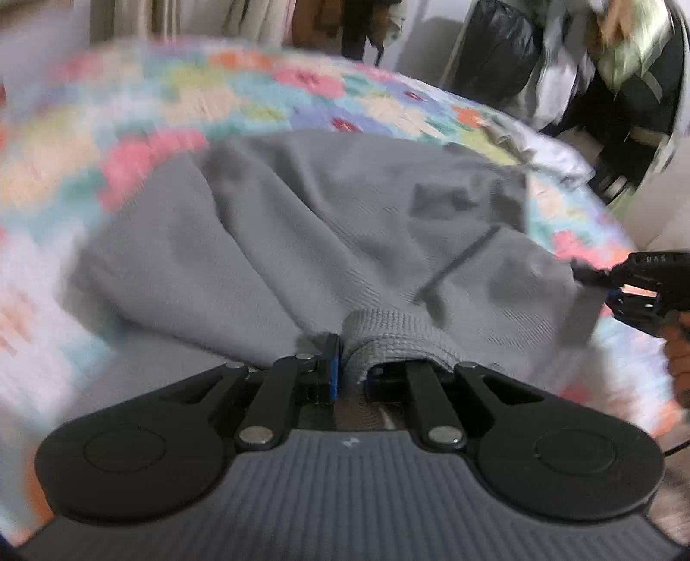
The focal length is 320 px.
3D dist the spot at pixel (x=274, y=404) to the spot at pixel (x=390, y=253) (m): 0.177
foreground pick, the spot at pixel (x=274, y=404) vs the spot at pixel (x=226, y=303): spot at pixel (x=274, y=404)
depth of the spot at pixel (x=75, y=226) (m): 0.200
